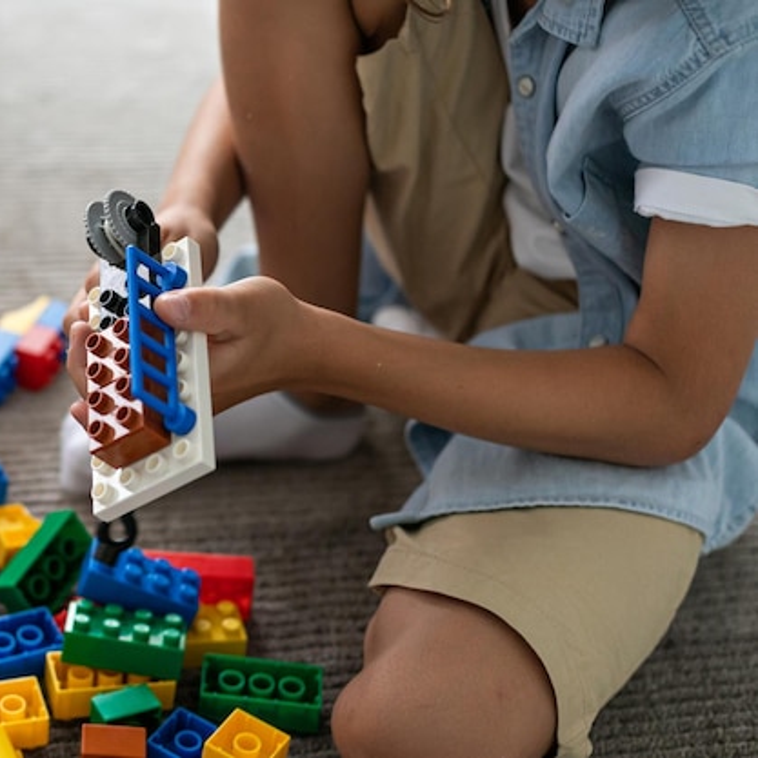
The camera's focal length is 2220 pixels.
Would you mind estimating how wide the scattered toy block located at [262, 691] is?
3.0 centimetres
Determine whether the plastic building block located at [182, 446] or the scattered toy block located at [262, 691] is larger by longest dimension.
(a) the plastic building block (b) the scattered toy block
a
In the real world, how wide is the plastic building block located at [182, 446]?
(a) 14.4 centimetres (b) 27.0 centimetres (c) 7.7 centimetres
c
